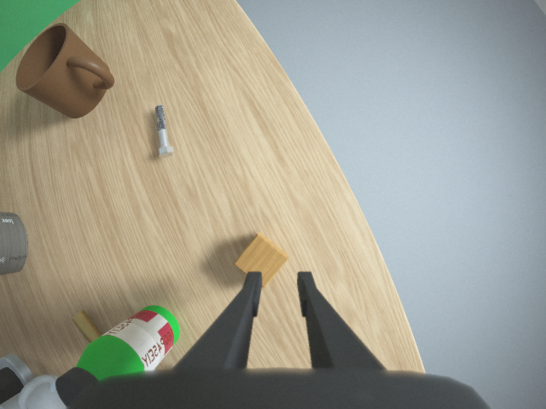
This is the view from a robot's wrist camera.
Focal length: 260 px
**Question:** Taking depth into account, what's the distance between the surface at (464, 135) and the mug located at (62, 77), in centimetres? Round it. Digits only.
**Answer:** 160

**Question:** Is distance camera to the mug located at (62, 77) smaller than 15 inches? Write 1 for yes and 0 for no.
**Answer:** 1

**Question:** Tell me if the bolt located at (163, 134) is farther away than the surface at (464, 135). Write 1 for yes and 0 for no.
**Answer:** 0

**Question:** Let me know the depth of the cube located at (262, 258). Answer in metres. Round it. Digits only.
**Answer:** 0.18

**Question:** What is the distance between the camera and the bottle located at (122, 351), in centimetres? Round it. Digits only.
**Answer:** 12

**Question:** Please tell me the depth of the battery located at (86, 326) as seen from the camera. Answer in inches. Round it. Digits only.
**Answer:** 7

